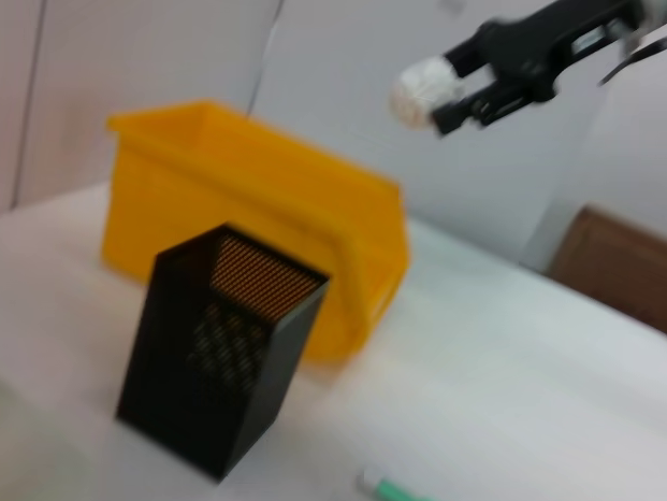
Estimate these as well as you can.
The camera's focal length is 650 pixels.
### Which is nearer to us in this shot, the spot at (66, 29) or the spot at (175, 360)? Use a full sentence.
Comparing how far the spot at (66, 29) and the spot at (175, 360) are from the camera, the nearer is the spot at (175, 360).

### How far does the spot at (41, 275) lie from the point of view of this shot (centimetres)? No need to be exact. Use a full sentence.
From the viewpoint of this photo, the spot at (41, 275) is 45 cm away.

### Depth to the spot at (163, 382), please. Use centimetres. No need to be exact. Use a full sentence.
Looking through the camera, the spot at (163, 382) is about 34 cm away.

### Of the spot at (284, 44) and the spot at (198, 448), which one is farther from the camera? Use a full sentence.
Measured from the camera, the farther of the spot at (198, 448) and the spot at (284, 44) is the spot at (284, 44).

### What distance is the spot at (240, 95) from the camera at (centimetres)? No need to be exact. Use a full sentence.
The spot at (240, 95) lies at roughly 82 cm from the camera.

### I'd like to know the distance between the spot at (240, 95) and the spot at (175, 360). Use centimetres. No need to be exact. Use a full sentence.
The straight-line distance between the spot at (240, 95) and the spot at (175, 360) is 55 cm.

### How far is the spot at (198, 448) from the spot at (66, 29) (centimetres)? No need to be exact. Use a full sentence.
Measured point to point, the spot at (198, 448) and the spot at (66, 29) are 33 cm apart.

